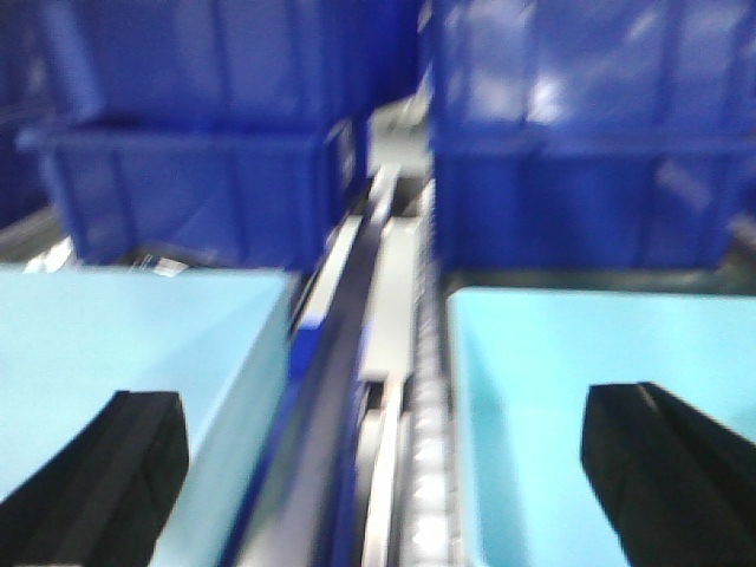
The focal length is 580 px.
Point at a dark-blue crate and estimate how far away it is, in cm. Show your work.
Location: (523, 201)
Edge pixels: (436, 201), (738, 201)
Span in the image = 738 - 436 = 302 px
Physical span ~ 31.6 cm
Depth = focal length * physical span / span in the image = 580 * 31.6 / 302 = 60.7 cm
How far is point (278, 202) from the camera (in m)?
0.66
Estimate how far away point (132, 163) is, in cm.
65.6
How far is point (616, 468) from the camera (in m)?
0.10
